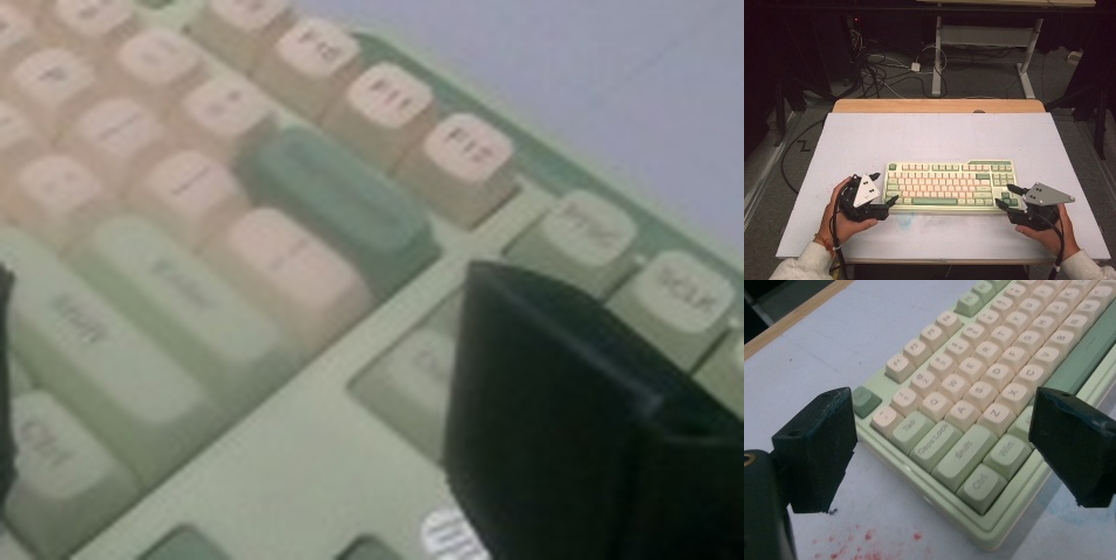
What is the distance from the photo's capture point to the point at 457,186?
0.200 m

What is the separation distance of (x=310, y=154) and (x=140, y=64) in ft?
0.129

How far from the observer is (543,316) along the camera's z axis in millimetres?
95

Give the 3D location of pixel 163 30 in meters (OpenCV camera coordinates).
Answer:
(-0.043, -0.051, 0.208)

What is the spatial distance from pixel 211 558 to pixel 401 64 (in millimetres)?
132

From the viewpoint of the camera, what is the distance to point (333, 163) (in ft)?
0.640

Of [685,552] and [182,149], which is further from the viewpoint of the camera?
[182,149]

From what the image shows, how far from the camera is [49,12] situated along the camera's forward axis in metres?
0.210

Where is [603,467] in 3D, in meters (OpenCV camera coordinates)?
(0.017, 0.014, 0.084)

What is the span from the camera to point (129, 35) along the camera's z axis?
0.208 m

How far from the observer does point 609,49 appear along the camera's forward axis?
1.083 feet

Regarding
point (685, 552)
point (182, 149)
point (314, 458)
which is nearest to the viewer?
point (685, 552)

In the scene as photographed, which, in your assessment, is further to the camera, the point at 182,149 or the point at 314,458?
the point at 182,149

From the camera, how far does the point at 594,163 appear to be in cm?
22.8

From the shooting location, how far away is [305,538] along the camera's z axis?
0.495ft

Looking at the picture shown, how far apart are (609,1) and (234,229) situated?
0.214 m

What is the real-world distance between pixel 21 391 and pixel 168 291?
0.030m

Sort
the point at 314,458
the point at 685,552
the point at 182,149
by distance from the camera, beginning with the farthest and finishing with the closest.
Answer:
1. the point at 182,149
2. the point at 314,458
3. the point at 685,552

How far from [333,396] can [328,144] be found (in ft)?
0.173

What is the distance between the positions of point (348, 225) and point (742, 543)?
113 millimetres

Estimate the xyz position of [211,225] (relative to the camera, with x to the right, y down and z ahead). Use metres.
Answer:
(-0.029, -0.010, 0.182)

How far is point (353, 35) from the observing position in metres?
0.237
